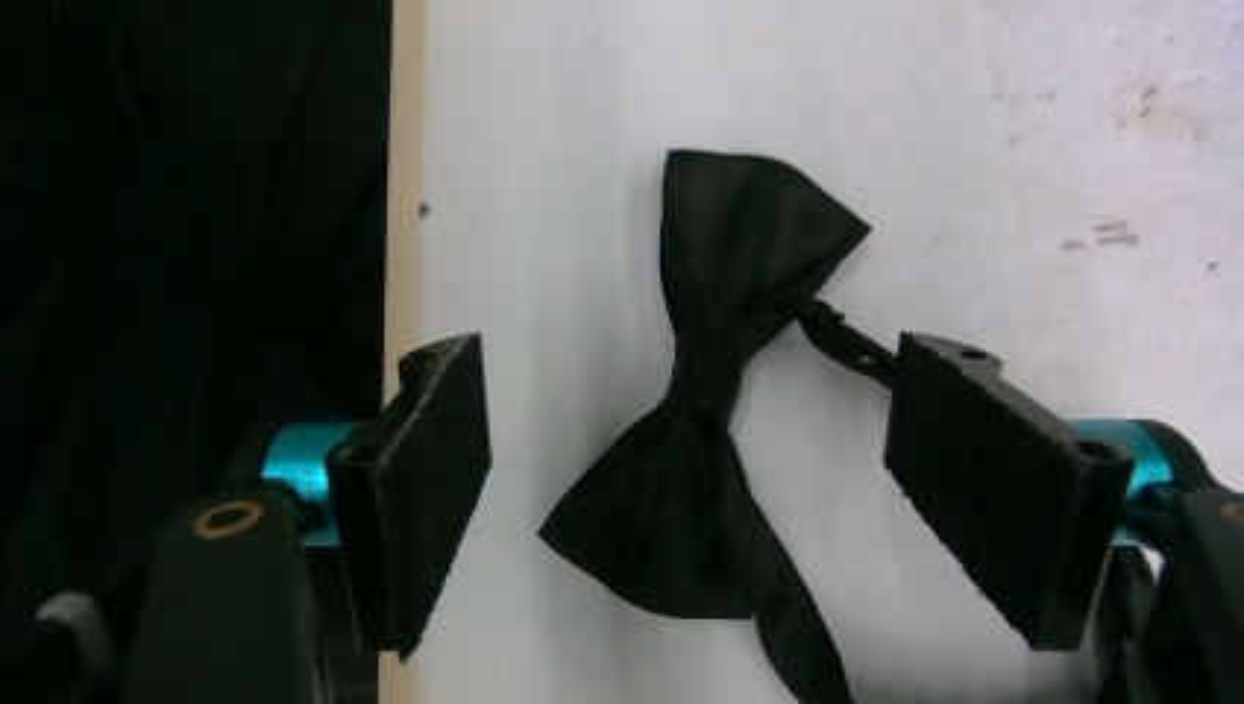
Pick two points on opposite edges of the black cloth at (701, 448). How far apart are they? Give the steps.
Real size ≈ 10.0 cm
Edge pixels: (695, 618), (712, 157)
Apparent size = √((712 - 695)² + (618 - 157)²) = 461 px
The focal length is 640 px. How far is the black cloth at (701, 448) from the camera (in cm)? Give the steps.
Distance from the camera = focal length × real size / apparent size = 640 × 10.0 / 461 = 13.9 cm
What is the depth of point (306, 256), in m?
0.323
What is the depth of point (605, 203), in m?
0.156
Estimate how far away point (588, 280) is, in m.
0.154
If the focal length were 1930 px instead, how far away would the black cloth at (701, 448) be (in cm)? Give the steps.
Distance from the camera = focal length × real size / apparent size = 1930 × 10.0 / 461 = 41.9 cm
